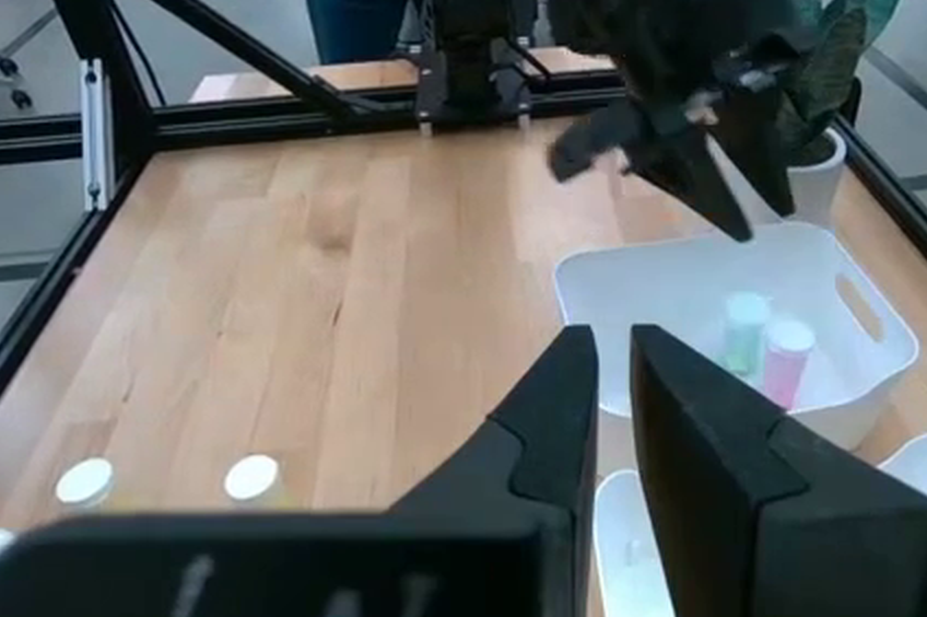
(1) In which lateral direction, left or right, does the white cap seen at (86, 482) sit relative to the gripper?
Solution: Left.
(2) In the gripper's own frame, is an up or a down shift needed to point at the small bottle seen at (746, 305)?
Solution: Down.
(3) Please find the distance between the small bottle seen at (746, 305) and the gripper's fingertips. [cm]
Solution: ~36.7 cm.
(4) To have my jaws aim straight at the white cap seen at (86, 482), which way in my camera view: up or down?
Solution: Down.
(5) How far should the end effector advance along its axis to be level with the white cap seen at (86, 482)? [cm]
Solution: ~20.1 cm.
